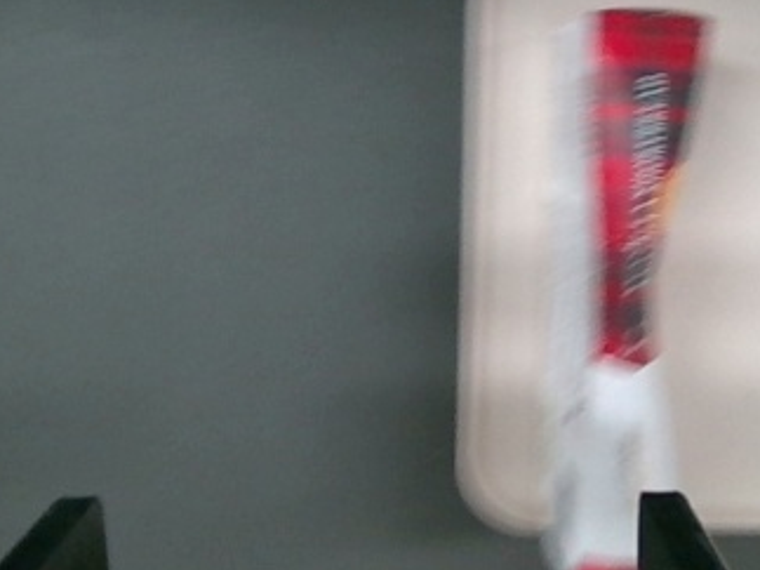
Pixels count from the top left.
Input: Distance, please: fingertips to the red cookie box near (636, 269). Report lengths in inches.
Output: 8.8
